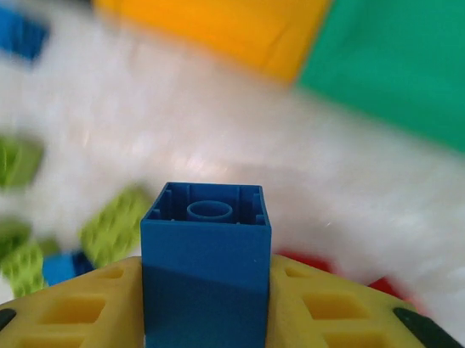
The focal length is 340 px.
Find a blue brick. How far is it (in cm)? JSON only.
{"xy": [205, 232], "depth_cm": 8.1}
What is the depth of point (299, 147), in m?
0.199
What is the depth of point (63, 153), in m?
0.232
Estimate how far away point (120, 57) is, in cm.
22.5
